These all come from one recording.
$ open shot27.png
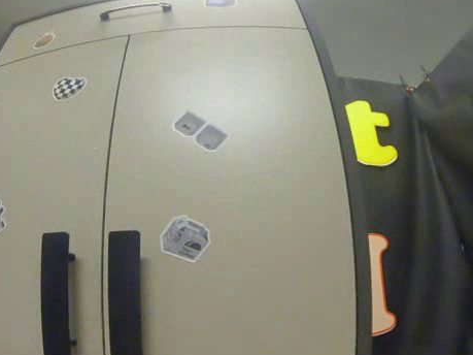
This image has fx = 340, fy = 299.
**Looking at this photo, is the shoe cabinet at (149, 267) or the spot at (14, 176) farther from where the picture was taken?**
spot at (14, 176)

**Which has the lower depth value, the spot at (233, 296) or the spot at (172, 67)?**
spot at (233, 296)

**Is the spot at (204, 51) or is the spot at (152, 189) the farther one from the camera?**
spot at (204, 51)

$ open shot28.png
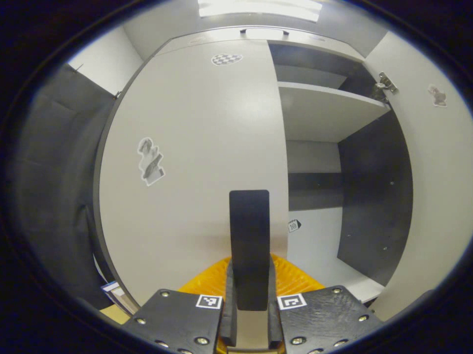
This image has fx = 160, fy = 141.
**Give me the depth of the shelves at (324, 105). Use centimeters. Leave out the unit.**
24.5

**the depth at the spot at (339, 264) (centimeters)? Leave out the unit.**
36.5

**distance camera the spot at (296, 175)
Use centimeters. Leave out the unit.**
47.8

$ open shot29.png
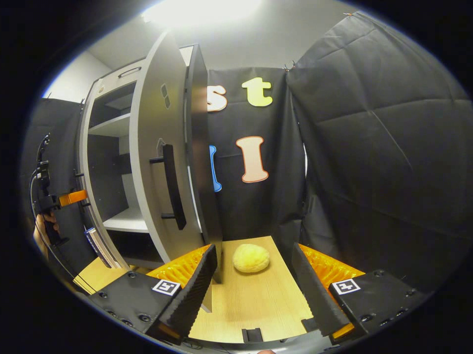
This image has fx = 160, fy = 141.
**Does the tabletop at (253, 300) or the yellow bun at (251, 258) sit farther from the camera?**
yellow bun

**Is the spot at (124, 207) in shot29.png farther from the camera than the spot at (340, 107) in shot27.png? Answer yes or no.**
yes

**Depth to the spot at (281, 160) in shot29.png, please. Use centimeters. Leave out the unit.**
92.9

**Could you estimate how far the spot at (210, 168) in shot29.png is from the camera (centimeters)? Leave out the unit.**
66.9

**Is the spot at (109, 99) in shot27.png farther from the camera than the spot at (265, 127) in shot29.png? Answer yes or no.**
no

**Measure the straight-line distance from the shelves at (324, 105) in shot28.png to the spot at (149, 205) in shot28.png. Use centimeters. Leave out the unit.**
34.8

